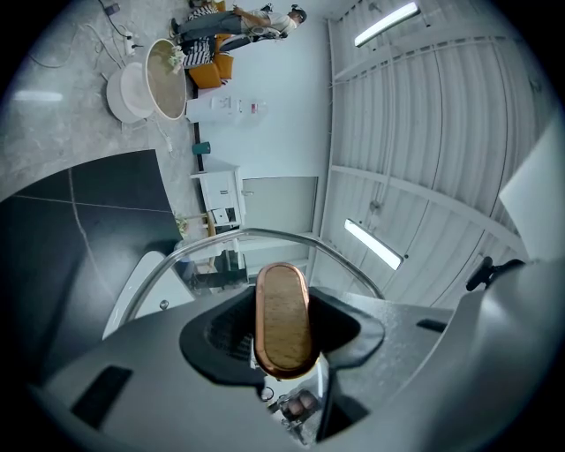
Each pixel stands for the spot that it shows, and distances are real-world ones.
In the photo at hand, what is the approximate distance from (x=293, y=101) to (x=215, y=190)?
2311 mm

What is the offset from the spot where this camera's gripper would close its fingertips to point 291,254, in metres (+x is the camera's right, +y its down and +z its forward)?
(0.337, 0.908, 3.884)

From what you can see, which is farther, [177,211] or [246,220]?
[246,220]

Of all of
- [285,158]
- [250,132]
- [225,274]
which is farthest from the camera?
[285,158]

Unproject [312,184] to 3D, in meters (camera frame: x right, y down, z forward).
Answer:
(0.791, -0.941, 3.119)

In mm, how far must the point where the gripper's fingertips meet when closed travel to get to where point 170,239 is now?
352

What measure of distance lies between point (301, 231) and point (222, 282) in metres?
3.392

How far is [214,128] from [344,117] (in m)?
2.594

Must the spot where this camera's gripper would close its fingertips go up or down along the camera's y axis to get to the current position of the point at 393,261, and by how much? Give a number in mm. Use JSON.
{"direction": "down", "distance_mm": 432}

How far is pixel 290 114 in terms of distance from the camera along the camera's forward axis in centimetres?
220.1

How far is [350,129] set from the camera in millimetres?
2097

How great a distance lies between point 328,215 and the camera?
3266 millimetres

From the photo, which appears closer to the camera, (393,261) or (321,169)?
(393,261)

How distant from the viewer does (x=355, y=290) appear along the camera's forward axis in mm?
2481

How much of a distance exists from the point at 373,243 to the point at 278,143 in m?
2.468

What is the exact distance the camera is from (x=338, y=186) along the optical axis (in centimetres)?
282.1

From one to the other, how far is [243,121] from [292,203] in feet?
6.810

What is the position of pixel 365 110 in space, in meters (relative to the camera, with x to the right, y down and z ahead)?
(1.459, -1.949, 1.646)

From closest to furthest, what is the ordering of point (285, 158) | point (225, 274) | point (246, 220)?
1. point (225, 274)
2. point (285, 158)
3. point (246, 220)

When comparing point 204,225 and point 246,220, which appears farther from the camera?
point 246,220

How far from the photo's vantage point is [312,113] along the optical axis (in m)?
2.267

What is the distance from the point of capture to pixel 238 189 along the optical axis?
220.3 cm

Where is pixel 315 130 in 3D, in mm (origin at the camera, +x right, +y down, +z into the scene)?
(749, -1994, 2449)

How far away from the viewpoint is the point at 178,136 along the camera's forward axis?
1.435 metres

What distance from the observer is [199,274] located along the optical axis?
0.385m

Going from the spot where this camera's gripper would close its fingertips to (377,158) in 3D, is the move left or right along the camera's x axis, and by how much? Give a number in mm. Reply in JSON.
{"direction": "right", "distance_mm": 1537}

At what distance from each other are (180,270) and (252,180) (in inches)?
104.32
